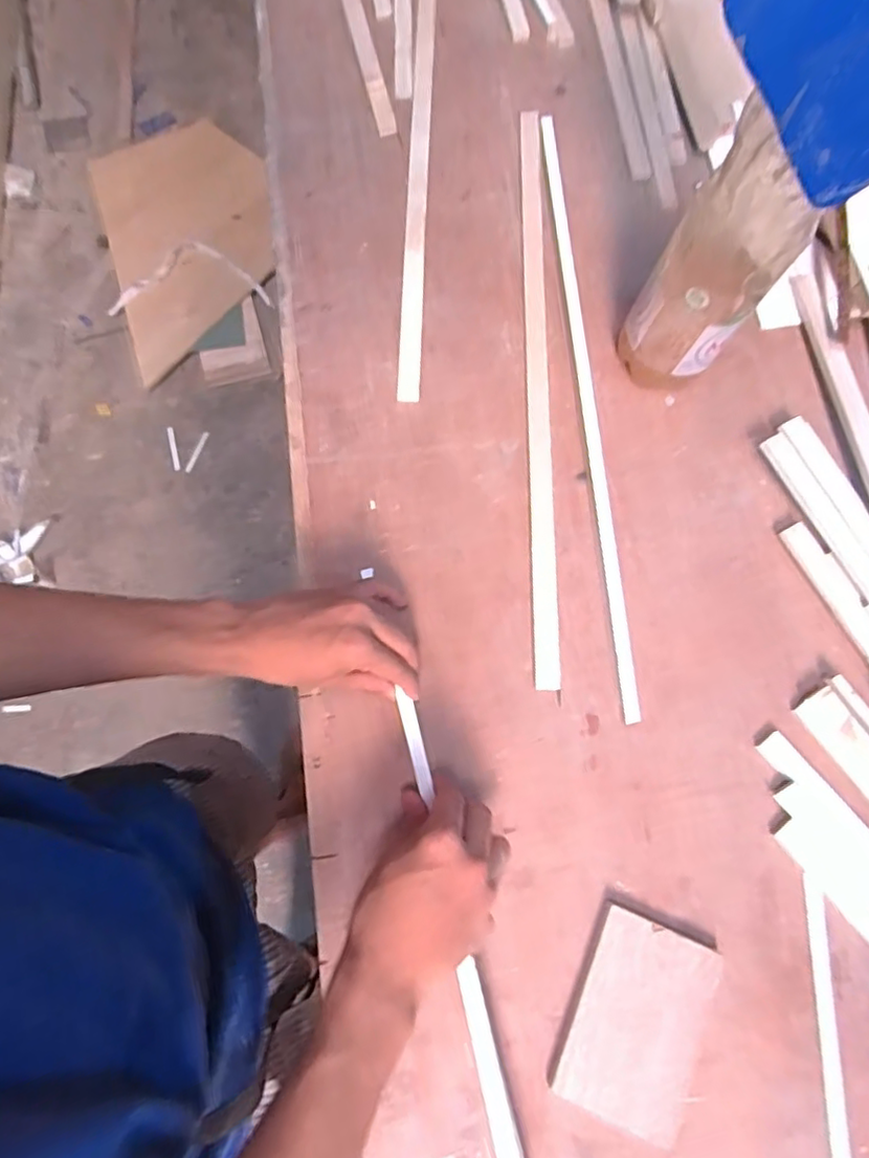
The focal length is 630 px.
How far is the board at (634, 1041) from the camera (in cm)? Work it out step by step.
Opposite edges: (674, 930), (608, 1126)
Actual span: about 14.8 cm
Span in the image = sqrt((674 - 608)^2 + (1126 - 930)^2) = 207 px
Depth = focal length * actual span / span in the image = 630 * 14.8 / 207 = 45.0 cm
